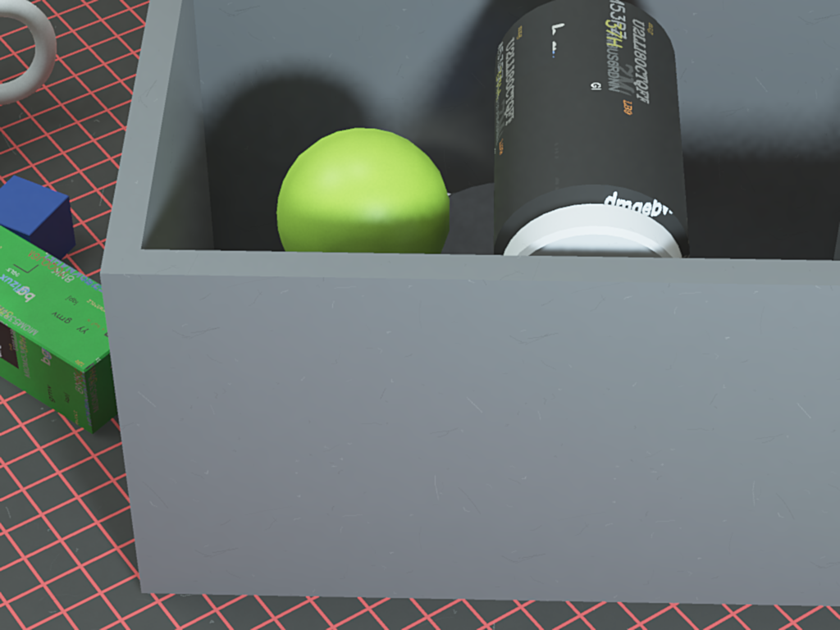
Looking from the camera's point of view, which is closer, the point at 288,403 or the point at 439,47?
the point at 288,403

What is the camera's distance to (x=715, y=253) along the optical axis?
103.2cm

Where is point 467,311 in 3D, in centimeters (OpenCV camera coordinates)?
(1.6, -0.1, 80.1)

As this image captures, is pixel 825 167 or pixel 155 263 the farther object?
pixel 825 167

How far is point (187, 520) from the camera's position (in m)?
0.880

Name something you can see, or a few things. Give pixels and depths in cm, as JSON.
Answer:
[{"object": "cube", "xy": [38, 216], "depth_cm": 102.6}]

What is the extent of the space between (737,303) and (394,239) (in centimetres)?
13.4

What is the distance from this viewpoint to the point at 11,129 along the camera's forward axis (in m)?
1.117

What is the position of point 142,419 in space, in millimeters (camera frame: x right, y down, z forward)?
(-100, 38, 843)

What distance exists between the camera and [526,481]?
861 millimetres

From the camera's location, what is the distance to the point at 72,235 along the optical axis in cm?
105.1

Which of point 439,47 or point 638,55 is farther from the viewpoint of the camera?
point 439,47

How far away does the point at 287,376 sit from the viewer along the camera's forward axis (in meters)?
0.825

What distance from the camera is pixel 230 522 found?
881 millimetres

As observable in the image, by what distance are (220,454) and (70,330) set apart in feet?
0.451

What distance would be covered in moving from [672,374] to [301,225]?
0.148 metres

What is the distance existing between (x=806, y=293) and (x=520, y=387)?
0.107 metres

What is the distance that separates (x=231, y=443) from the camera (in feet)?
2.789
